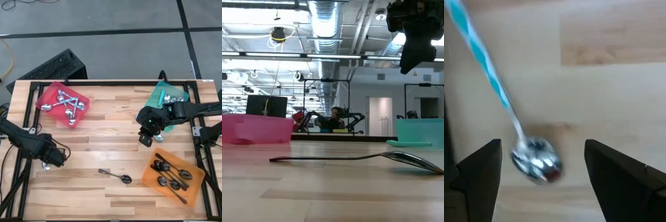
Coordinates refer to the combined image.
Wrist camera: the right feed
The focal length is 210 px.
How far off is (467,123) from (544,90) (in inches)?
2.88

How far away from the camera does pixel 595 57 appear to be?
15.5cm

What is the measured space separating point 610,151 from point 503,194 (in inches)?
5.42

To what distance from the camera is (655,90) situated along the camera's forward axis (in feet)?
0.525

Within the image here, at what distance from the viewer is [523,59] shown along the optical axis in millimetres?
158

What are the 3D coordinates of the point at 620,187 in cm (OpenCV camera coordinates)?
(2.3, 2.7, 7.8)

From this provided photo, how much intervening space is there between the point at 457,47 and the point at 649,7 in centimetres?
13.8

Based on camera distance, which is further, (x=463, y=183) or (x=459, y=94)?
(x=459, y=94)

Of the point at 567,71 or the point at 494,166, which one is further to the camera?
the point at 567,71

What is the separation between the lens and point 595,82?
0.161 meters

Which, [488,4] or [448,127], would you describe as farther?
[448,127]

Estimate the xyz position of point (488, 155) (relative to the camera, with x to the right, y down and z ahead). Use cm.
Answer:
(-2.6, 1.8, 8.1)

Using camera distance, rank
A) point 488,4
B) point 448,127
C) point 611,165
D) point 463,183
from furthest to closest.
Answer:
1. point 448,127
2. point 488,4
3. point 611,165
4. point 463,183

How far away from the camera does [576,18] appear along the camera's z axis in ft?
0.488

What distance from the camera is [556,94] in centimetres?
16.4

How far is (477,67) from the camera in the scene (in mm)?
160

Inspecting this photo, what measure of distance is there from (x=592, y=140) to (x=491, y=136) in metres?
0.101

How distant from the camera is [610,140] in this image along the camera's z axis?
0.565ft

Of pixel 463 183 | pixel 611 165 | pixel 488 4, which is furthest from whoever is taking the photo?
pixel 488 4

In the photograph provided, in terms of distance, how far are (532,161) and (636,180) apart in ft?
0.368

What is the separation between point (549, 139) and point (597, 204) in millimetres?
73

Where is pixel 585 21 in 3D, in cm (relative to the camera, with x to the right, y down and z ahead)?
(2.0, -6.1, 14.9)

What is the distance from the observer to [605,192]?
0.290 ft
